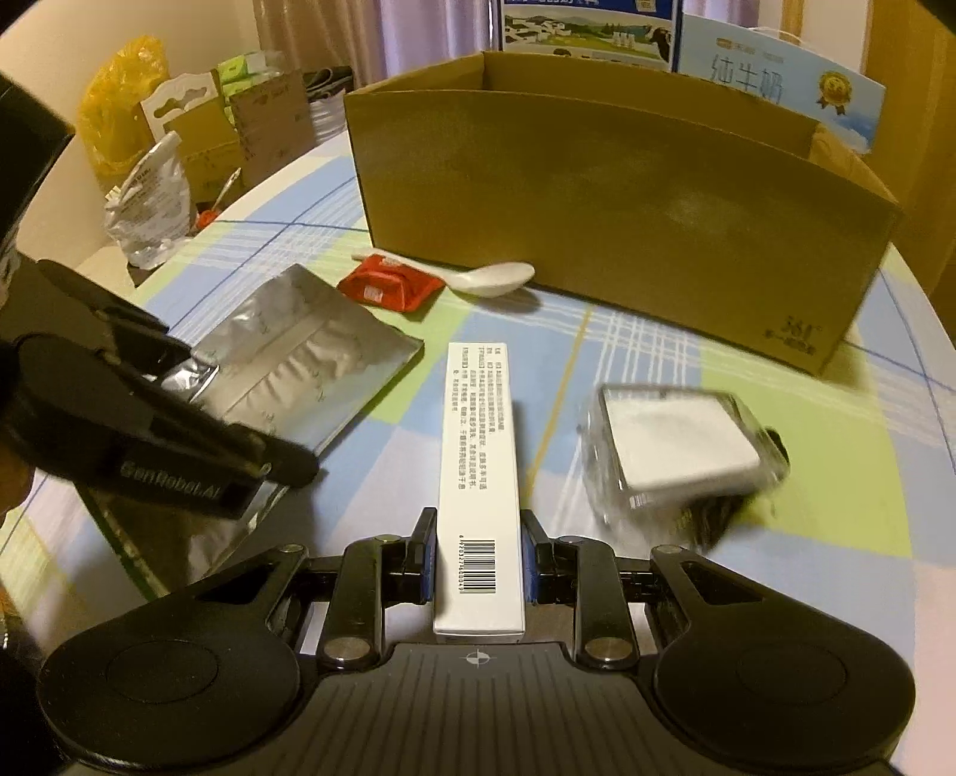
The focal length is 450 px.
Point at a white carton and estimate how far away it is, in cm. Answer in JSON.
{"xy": [479, 471], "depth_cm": 13.1}
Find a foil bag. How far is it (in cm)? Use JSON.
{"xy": [149, 202], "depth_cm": 82.3}
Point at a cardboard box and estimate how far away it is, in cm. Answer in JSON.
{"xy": [609, 209], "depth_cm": 22.1}
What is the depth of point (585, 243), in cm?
24.5
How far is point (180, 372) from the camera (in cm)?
16.6
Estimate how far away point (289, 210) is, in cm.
39.9
